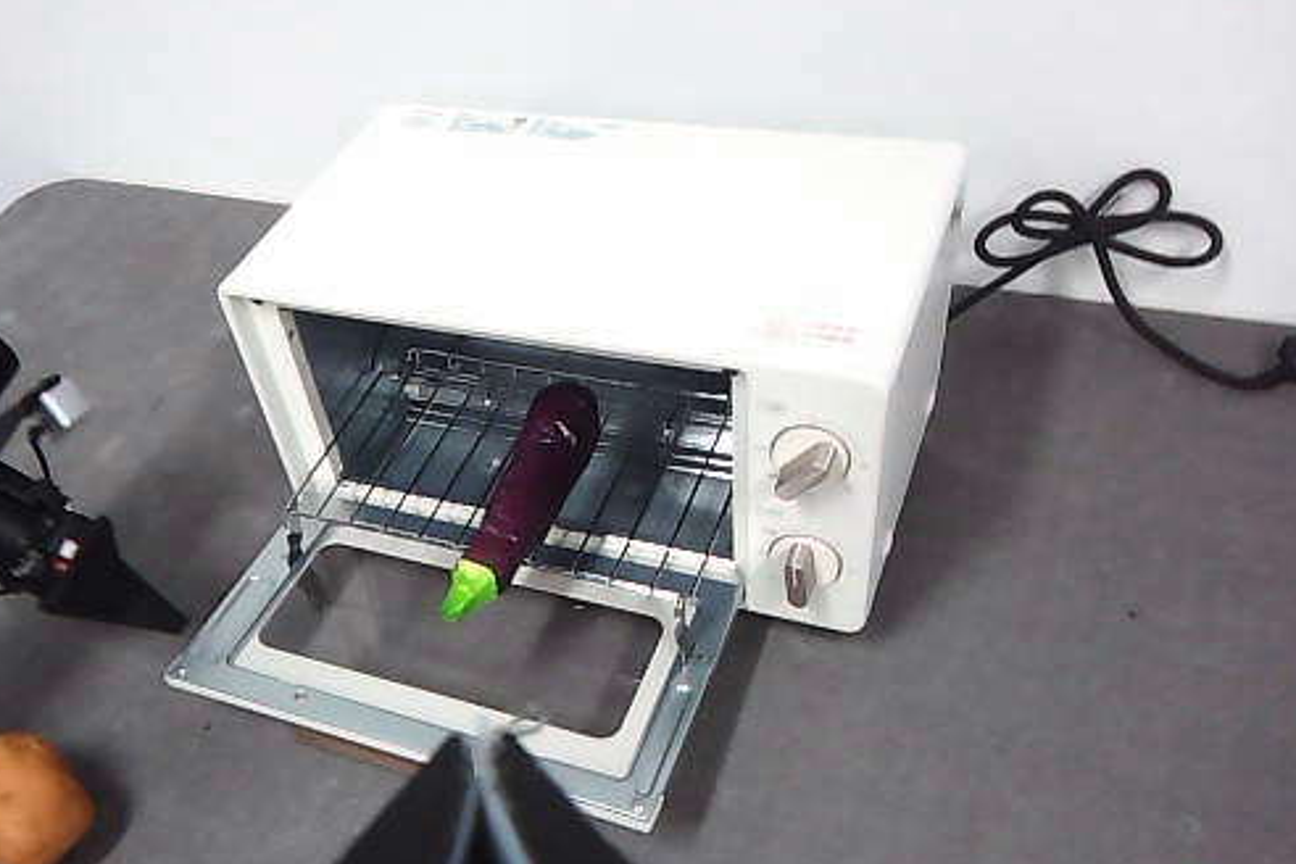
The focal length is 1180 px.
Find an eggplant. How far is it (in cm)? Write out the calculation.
Location: (554, 446)
Edge pixels: (492, 492), (554, 521)
Size in pixels = √((554 - 492)² + (521 - 492)²) = 68 px
True size ≈ 3.8 cm
Depth = focal length · true size / size in pixels = 1180 · 3.8 / 68 = 65.9 cm
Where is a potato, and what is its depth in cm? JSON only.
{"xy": [22, 807], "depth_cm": 61.9}
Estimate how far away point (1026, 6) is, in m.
0.732
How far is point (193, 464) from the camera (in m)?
0.865
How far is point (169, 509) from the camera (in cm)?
83.5
